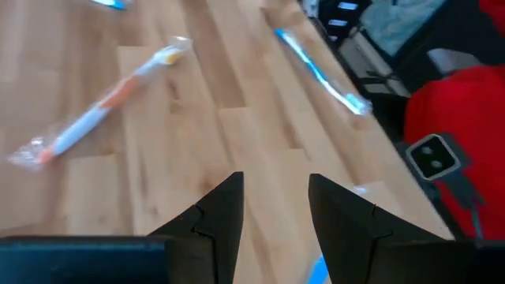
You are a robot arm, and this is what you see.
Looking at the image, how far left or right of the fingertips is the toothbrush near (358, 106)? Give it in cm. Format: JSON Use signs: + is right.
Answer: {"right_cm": 12.6}
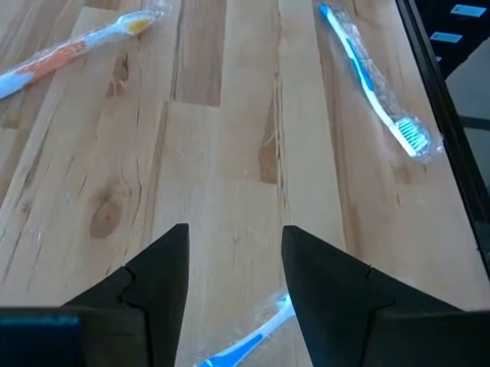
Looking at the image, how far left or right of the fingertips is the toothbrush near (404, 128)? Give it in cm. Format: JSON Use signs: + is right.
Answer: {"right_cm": 14.0}
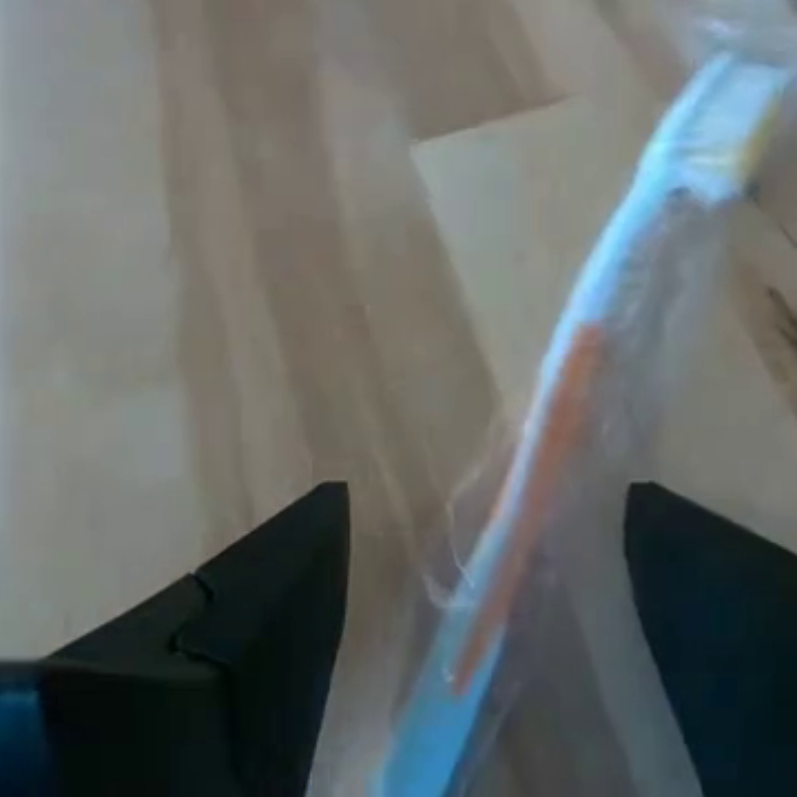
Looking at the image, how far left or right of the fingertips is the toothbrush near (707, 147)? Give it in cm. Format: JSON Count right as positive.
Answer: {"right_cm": 4.0}
